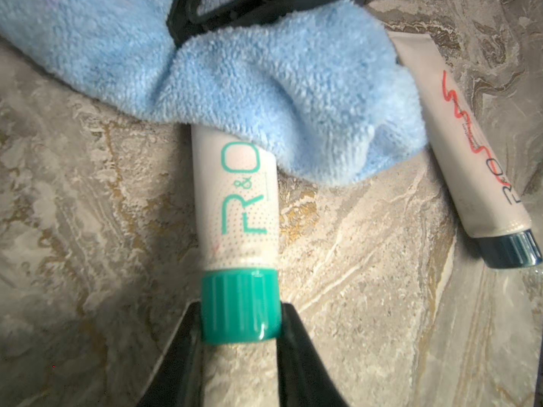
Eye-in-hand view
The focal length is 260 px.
End to end, the white toothpaste tube at (491, 211) spans about 17.0 centimeters.
The direct distance between the white toothpaste tube at (491, 211) and the fluffy sky-blue microfibre cloth at (301, 84) works out to 15.5 centimeters.
